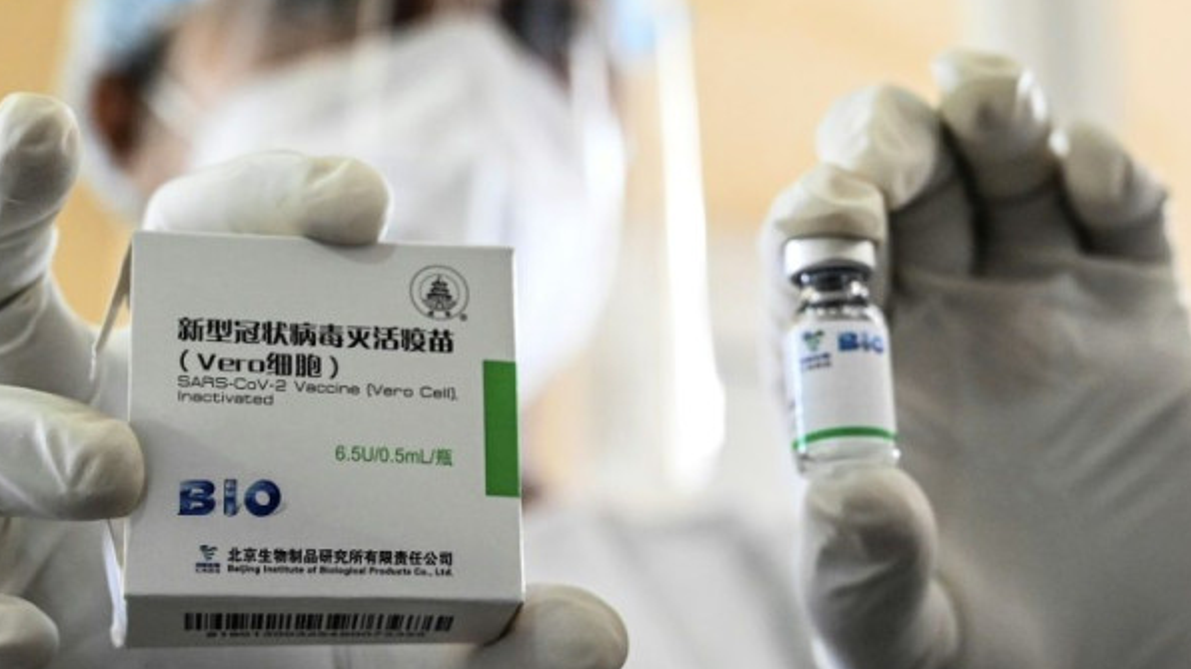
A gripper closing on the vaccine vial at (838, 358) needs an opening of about 1.6 centimeters.
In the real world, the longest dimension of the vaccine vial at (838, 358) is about 3.6 centimeters.
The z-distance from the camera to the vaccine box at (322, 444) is 36.1 centimeters.
